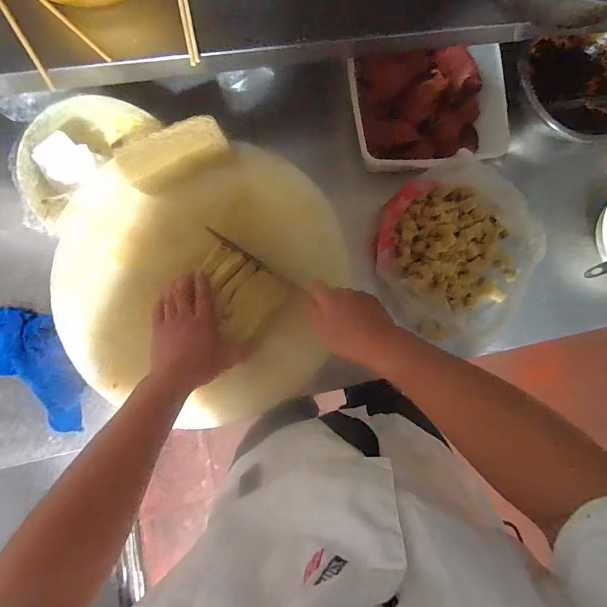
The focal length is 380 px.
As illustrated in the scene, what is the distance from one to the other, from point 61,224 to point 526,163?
891mm

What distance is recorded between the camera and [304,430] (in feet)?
1.93

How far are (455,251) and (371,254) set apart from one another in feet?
0.52

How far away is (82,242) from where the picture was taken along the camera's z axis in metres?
0.63

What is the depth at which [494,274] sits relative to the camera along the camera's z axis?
0.72m

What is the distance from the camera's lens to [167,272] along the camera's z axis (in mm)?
659

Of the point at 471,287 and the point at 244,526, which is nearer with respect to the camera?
the point at 244,526

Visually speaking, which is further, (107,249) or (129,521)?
(107,249)

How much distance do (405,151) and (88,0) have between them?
1.775 ft

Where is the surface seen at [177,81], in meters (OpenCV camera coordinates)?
(-0.232, -0.418, 0.681)

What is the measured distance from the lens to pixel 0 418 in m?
0.70

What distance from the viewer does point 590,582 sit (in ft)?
0.88

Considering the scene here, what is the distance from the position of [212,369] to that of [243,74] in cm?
52.1

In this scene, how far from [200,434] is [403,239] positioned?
3.850ft

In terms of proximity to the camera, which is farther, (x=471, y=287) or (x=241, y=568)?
(x=471, y=287)

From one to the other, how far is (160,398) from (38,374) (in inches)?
11.21

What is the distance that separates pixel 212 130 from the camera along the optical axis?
0.56m

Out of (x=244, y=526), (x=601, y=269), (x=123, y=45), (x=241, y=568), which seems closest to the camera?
(x=241, y=568)

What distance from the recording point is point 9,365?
67.2 centimetres

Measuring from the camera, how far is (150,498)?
144.6 cm

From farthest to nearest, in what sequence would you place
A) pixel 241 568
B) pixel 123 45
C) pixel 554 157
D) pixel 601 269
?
pixel 554 157
pixel 601 269
pixel 123 45
pixel 241 568

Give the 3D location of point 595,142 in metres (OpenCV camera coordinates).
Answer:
(0.632, -0.349, 0.731)

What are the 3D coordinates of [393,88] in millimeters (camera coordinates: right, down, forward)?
(167, -398, 642)
